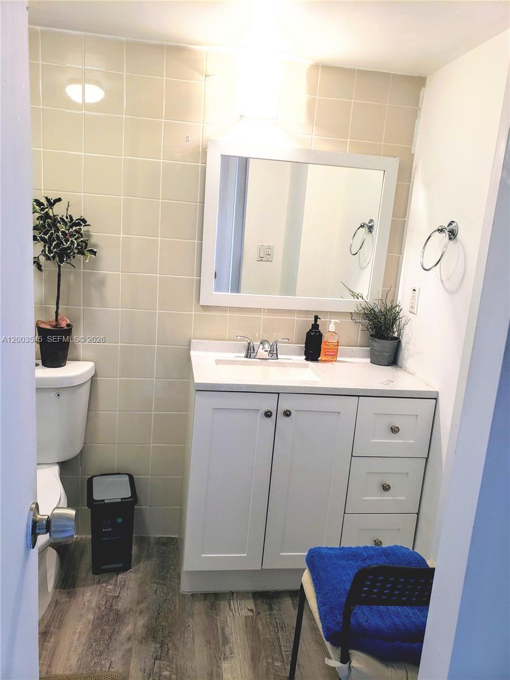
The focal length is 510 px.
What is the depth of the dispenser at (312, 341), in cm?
224.1
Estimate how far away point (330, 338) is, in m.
2.212
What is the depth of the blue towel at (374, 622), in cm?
136.7
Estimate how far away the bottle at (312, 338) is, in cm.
224.1
